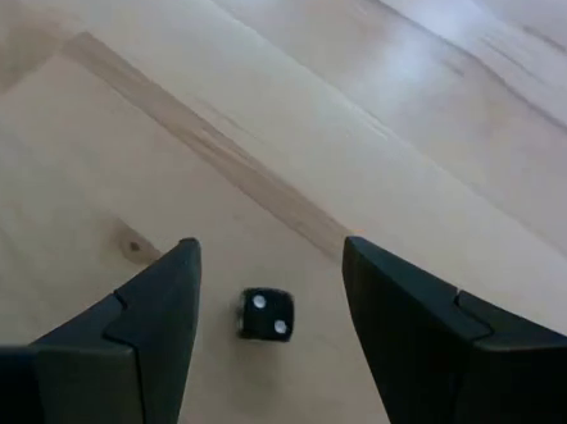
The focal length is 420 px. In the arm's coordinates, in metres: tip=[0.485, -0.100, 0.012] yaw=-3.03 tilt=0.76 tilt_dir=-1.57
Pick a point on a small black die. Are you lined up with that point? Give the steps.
Small black die: pixel (267, 314)
Going straight down, the gripper lands at: (270, 276)
Gap right in the picture ≈ -0.002 m
Gap up in the picture ≈ -0.012 m
Picture right, in the arm's axes = (cos(yaw), sin(yaw)) = (cos(-3.03), sin(-3.03)) = (-0.994, -0.111)
Picture up, in the arm's axes = (-sin(yaw), cos(yaw)) = (0.111, -0.994)
Move = gap right × picture right + gap up × picture up = -0.002 × (-0.994, -0.111) + (-0.012) × (0.111, -0.994) = (0.001, 0.012) m
Goal = tip + move = (0.485, -0.100) + (0.001, 0.012) = (0.486, -0.088) m
Distance to move = √(0.001² + 0.012²) = 0.012 m
Lined up (within 0.02 m)? 0.012 < 0.02, so yes
